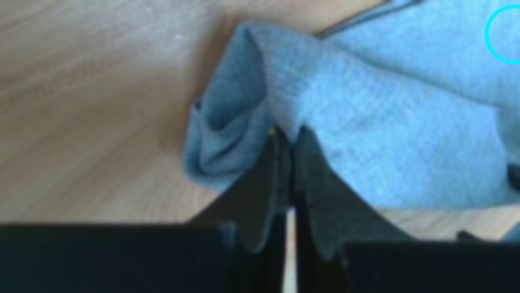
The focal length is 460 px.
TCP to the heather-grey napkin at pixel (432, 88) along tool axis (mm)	47
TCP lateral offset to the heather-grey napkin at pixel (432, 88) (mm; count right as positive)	+61
